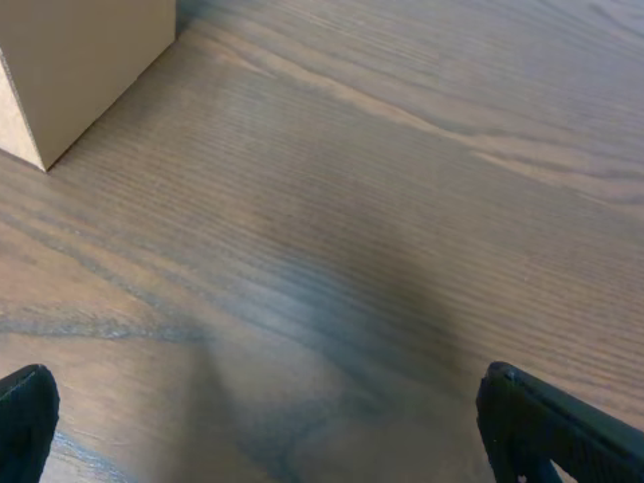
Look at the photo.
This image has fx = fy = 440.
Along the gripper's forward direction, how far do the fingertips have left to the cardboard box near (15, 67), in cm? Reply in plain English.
The gripper's remaining advance to be level with the cardboard box near (15, 67) is 11.5 cm.
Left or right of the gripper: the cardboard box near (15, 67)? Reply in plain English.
Relative to my fingers, the cardboard box near (15, 67) is on my left.
